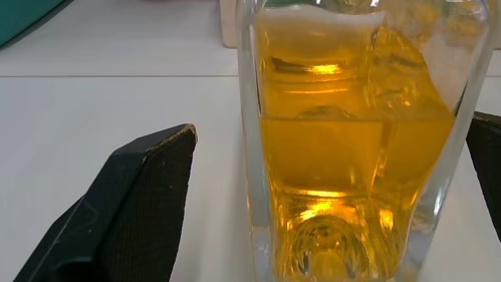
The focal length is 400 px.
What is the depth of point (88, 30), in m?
0.344
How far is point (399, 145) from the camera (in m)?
0.092
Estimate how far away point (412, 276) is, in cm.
13.4
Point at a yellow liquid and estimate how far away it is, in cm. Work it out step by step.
Position in the image: (356, 120)
Endpoints: (264, 159), (443, 146)
Apparent size = √((443 - 264)² + (159 - 146)²) = 179 px
Real size ≈ 4.3 cm
Distance from the camera = focal length × real size / apparent size = 400 × 4.3 / 179 = 9.6 cm
